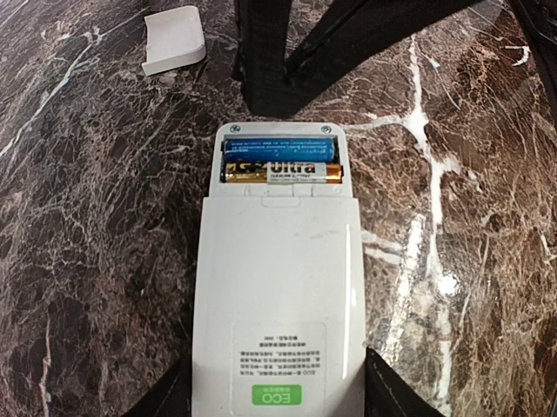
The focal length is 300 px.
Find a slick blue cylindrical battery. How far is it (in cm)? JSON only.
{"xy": [281, 149], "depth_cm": 11.2}
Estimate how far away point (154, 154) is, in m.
0.129
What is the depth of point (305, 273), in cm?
9.1
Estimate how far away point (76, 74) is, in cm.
15.6
